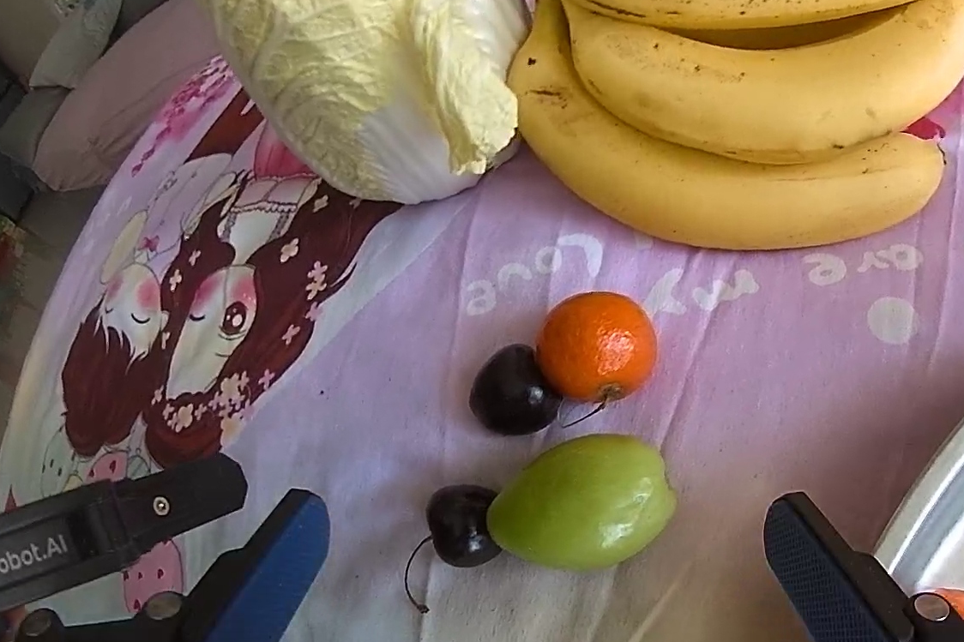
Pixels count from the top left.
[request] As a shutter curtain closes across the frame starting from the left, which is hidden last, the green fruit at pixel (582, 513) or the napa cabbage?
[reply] the green fruit
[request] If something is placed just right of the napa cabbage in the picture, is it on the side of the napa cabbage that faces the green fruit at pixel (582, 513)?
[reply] yes
